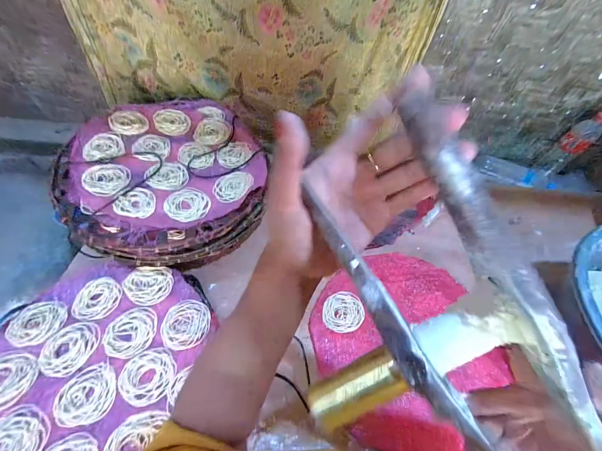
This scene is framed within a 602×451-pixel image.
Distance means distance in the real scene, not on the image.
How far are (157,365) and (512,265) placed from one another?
2.485 feet

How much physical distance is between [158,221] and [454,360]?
1.538 feet

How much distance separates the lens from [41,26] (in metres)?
0.738

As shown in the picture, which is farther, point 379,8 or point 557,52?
point 557,52

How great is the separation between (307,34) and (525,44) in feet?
1.839

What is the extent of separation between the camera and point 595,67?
70.8 cm

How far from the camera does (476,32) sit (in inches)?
26.19

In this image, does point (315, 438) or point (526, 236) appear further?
point (526, 236)

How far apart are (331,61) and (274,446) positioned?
2.483 feet

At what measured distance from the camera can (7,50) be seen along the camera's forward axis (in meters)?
0.785

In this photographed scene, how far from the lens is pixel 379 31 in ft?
1.948

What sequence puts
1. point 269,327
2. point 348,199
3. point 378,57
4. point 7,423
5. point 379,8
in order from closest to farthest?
1. point 348,199
2. point 269,327
3. point 7,423
4. point 379,8
5. point 378,57

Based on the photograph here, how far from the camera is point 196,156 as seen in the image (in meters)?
0.571

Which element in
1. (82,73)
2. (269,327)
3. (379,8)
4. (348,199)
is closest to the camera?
(348,199)

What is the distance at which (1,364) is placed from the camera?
1.356 feet

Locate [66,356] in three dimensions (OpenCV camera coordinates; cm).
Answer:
(-37.2, 20.9, 43.2)

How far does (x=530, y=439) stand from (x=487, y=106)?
87.9 centimetres

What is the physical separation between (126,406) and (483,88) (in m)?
1.085

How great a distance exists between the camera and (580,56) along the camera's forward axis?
0.689m

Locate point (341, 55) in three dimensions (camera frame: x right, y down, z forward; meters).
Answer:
(0.094, -0.392, 0.624)

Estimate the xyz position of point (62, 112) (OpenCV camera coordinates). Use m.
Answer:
(-0.794, -0.377, 0.907)

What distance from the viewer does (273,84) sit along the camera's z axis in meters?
0.690
